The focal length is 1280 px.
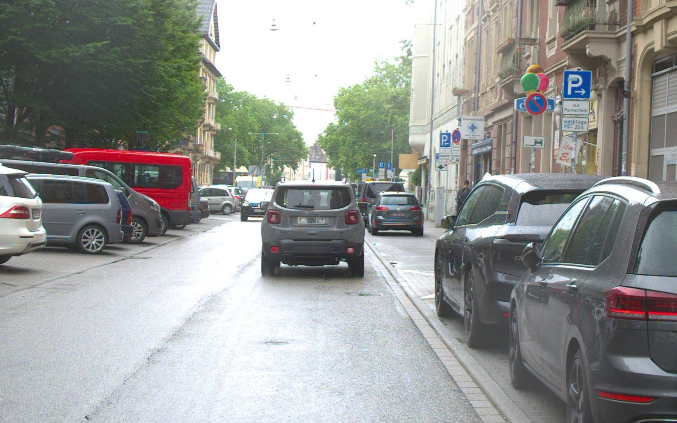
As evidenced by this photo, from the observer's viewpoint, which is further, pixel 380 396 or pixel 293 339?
pixel 293 339

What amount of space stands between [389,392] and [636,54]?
1547 cm

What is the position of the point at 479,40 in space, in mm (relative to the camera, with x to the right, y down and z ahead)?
(5488, -6613, 49693)

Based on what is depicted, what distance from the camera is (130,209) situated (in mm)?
27876

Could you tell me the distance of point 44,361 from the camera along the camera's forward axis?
428 inches

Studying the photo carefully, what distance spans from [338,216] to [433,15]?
51541mm

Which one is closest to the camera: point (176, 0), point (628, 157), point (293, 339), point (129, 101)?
point (293, 339)

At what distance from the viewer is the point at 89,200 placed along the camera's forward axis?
27377mm

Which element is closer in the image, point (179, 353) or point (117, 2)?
point (179, 353)

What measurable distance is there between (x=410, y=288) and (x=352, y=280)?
1.28m

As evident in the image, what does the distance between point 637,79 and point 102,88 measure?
2336 cm

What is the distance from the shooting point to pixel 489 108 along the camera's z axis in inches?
1811

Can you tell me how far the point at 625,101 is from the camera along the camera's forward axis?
25.0 metres

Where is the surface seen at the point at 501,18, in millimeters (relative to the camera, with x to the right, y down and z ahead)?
(5628, -6629, 44219)

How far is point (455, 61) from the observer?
2386 inches

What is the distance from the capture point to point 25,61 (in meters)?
42.9

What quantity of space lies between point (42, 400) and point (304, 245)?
12.2 meters

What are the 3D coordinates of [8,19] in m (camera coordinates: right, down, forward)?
(-10.23, -5.92, 39.46)

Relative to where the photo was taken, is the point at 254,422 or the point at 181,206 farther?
the point at 181,206

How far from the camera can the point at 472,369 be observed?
35.6 feet

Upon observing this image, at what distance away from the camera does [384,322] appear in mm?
14565

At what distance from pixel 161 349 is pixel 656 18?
42.6ft

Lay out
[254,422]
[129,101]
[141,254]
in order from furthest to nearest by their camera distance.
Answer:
[129,101] > [141,254] > [254,422]
